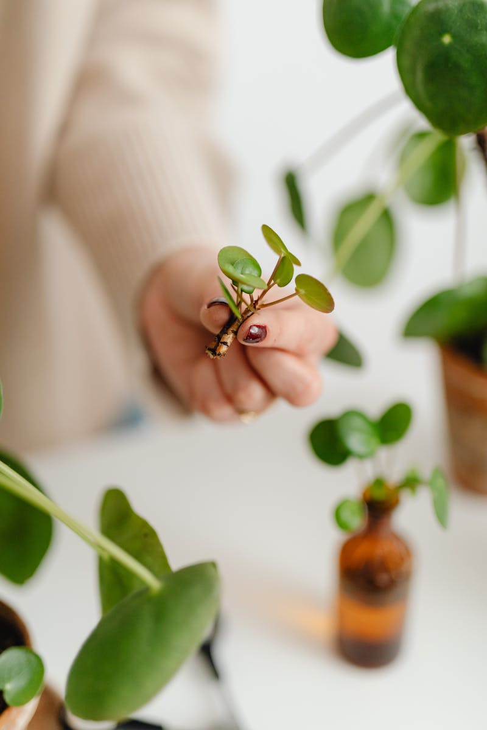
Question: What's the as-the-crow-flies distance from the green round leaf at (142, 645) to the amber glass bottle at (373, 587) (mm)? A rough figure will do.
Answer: 252 millimeters.

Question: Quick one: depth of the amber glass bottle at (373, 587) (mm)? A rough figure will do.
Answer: 714 millimeters.

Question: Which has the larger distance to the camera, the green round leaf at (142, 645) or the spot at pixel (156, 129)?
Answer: The spot at pixel (156, 129).

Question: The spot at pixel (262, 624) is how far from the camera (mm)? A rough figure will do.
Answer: 765 millimeters.

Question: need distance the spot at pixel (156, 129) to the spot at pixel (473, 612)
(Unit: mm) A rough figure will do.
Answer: 403 millimeters.

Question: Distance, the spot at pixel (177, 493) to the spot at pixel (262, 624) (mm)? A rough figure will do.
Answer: 147 millimeters.

